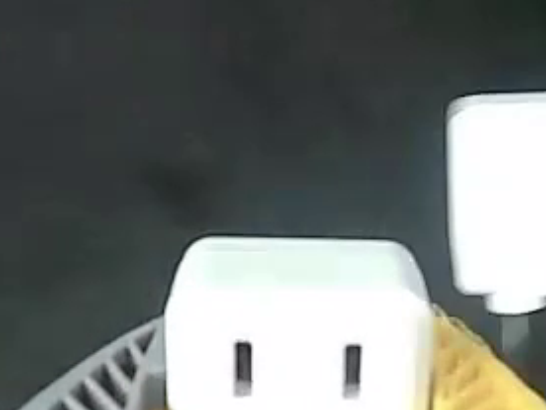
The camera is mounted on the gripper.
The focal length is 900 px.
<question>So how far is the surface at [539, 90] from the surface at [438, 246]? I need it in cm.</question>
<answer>5.0</answer>
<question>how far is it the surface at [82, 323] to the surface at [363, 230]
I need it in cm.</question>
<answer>9.4</answer>
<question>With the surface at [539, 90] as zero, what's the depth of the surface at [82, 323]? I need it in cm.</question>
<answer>4.4</answer>
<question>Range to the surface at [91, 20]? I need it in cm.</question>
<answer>25.7</answer>
